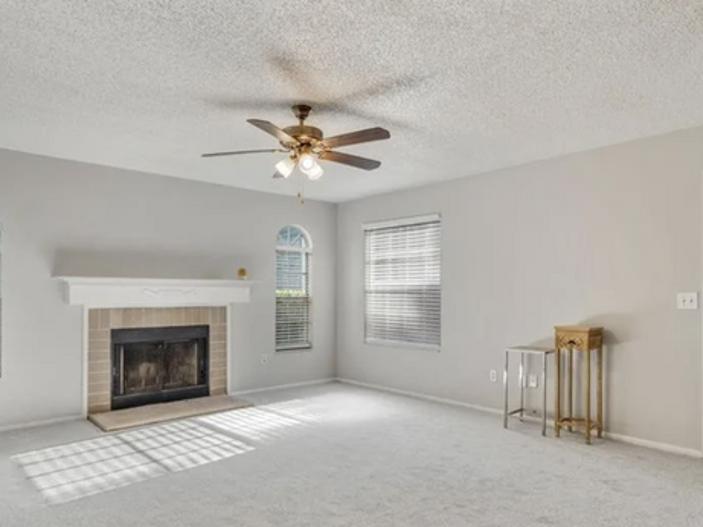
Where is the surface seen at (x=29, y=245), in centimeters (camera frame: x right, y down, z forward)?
(-292, -16, 469)

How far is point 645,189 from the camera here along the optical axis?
426 centimetres

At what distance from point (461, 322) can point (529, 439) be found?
5.10 feet

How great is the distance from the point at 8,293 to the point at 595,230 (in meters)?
5.16

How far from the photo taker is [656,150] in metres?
4.21

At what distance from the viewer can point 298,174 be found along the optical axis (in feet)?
17.6

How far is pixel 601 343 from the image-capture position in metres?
4.45

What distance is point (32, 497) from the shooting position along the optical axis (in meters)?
3.06

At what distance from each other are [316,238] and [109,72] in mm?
4115

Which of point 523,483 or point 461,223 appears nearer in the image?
point 523,483

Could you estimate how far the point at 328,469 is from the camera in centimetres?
359

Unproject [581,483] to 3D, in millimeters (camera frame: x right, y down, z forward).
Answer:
(1465, 1404, 3384)

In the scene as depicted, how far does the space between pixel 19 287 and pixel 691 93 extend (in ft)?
17.7

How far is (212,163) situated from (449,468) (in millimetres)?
3439

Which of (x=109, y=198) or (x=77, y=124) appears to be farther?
(x=109, y=198)

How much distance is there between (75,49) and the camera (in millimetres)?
2688

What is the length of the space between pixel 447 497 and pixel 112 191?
4200 millimetres

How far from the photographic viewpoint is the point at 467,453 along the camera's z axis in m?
3.97

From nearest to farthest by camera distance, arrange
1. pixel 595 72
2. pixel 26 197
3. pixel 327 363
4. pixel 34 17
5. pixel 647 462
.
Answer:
pixel 34 17 → pixel 595 72 → pixel 647 462 → pixel 26 197 → pixel 327 363

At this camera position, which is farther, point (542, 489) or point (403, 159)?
point (403, 159)

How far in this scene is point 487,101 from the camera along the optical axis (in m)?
3.47

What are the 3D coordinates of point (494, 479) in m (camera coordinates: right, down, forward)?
(0.93, 1.41, 3.45)

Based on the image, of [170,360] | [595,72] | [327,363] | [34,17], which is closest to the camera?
[34,17]
